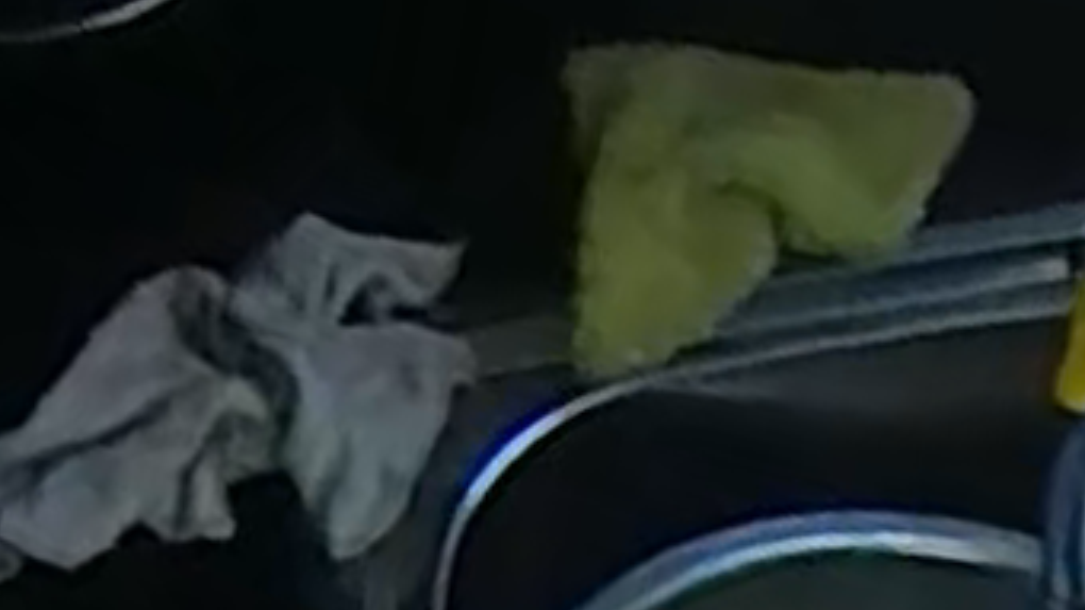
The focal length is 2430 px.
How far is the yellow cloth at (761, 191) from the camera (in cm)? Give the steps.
Opposite edges: (568, 107), (975, 107)
Actual size ≈ 15.3 cm
Apparent size = 975 - 568 = 407 px
Distance = focal length · actual size / apparent size = 2430 · 15.3 / 407 = 91.3 cm
